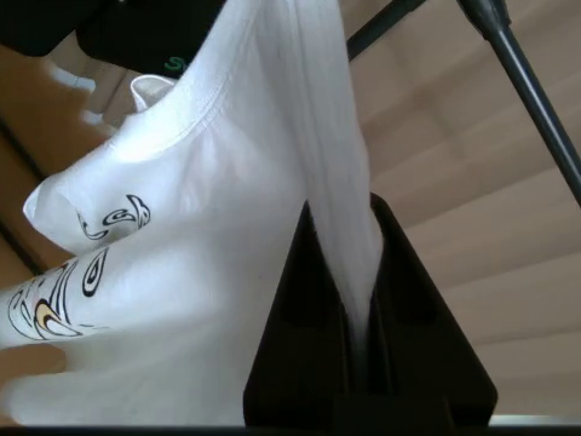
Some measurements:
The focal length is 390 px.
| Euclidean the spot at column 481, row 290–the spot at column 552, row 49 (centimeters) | 53.7 |
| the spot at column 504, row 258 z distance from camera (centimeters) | 82.5 |
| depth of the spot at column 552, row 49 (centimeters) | 59.5 |
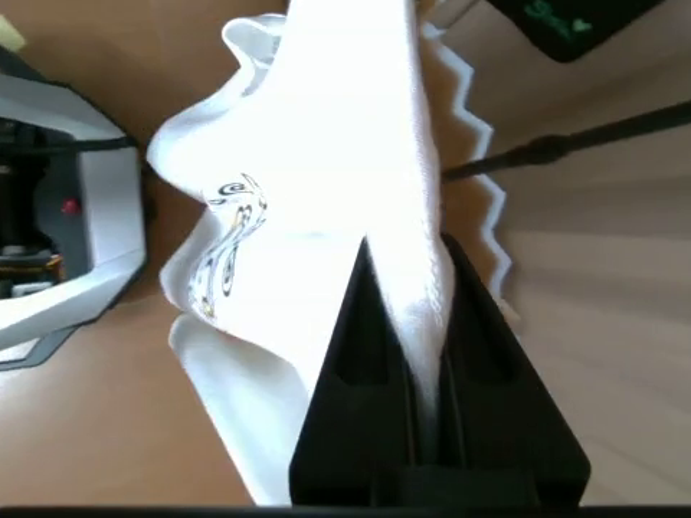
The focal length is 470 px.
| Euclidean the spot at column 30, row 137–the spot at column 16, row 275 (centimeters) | 27.7 |
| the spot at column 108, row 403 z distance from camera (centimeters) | 117.7 |
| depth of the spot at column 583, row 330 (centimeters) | 112.9 |
